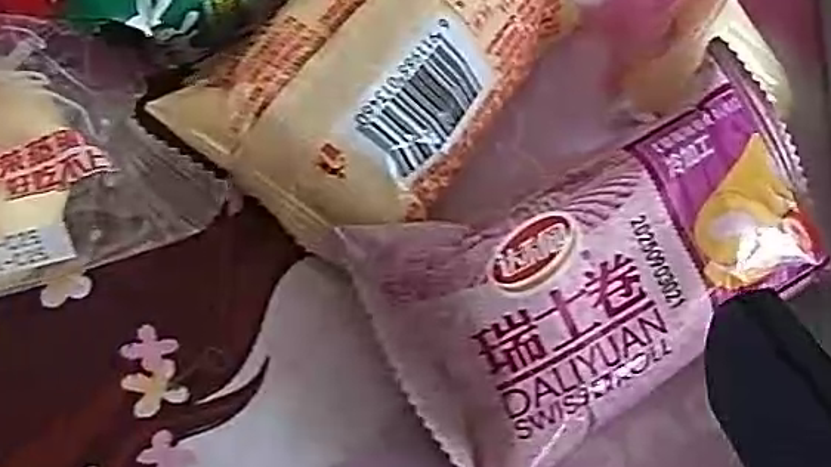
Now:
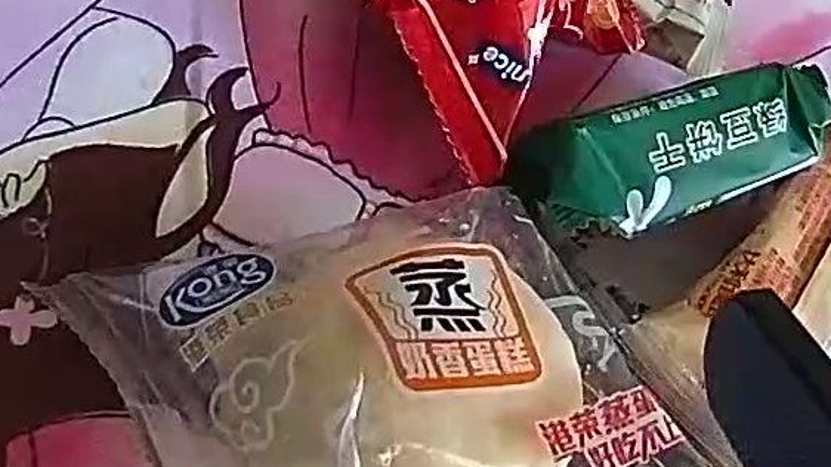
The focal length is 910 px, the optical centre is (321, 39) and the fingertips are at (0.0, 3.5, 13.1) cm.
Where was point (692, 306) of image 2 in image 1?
[201, 79]
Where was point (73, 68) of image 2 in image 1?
out of view
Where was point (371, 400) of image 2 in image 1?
out of view
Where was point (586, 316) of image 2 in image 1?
[62, 92]
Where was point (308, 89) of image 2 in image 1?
out of view
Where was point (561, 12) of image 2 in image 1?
out of view
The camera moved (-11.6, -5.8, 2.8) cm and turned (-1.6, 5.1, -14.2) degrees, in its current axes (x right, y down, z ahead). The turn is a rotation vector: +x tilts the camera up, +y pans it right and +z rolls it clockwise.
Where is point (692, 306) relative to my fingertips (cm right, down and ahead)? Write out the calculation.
Same point in image 1: (201, 79)
Lens distortion: significant, but it mostly cancels in the depth
With the camera's turn undone = (201, 79) rotated by (1.6, -5.1, 14.2) degrees = (115, 13)
Parallax in x = 115 - 692 = -577 px
Pixels from centre = 115 - 321 = -206 px
Depth = (focal length × move right - pixels from centre × move ahead) / parallax = (910 × (-11.6) - (-206) × 2.8) / (-577) = (-10556 - (-576.8)) / (-577) = -9979.2 / (-577) = 17.3 cm
Right of the camera ≈ 7.7 cm
Down from the camera ≈ 5.6 cm
Offset = (right, down, depth) - fingertips = (7.7, 5.6, 17.3) - (0.0, 3.5, 13.1) = (7.7, 2.1, 4.2) cm
Between the fingers? no
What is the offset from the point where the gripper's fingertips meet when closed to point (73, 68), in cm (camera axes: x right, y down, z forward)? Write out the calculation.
Same point in image 1: out of view, so can't triangulate
Estimated depth ≈ 18.1 cm
Right of the camera ≈ -5.1 cm
Down from the camera ≈ 0.6 cm
Offset = (right, down, depth) - fingertips = (-5.1, 0.6, 18.1) - (0.0, 3.5, 13.1) = (-5.1, -2.9, 5.0) cm
Between the fingers? no
